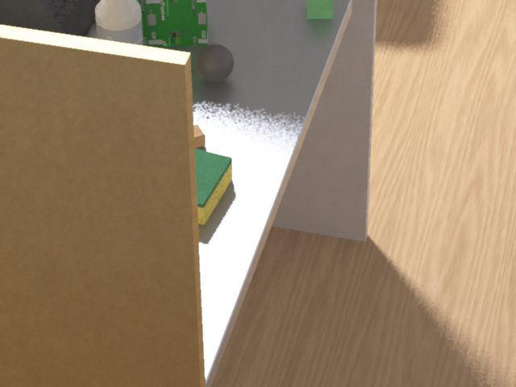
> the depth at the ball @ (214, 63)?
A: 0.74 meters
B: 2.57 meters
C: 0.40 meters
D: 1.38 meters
B
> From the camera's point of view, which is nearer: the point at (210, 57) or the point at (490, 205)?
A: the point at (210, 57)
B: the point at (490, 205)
A
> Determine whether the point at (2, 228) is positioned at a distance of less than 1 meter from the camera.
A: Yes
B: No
B
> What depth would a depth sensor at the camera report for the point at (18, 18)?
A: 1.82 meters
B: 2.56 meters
B
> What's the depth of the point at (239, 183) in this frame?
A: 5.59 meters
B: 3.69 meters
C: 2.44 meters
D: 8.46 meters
C
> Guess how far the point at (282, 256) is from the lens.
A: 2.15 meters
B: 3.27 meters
B
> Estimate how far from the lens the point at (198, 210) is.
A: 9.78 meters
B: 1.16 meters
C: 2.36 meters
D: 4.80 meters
C
